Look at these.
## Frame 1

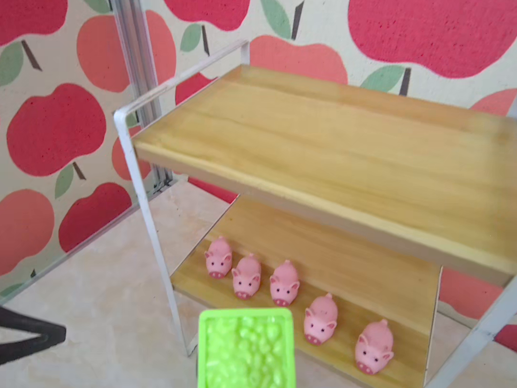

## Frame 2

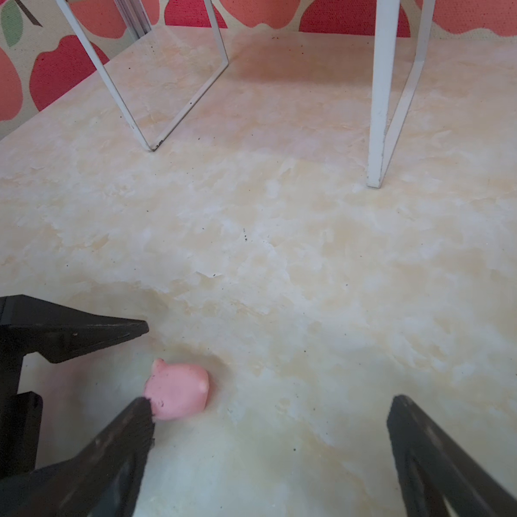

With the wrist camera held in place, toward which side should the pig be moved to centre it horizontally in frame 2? right
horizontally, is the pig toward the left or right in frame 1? right
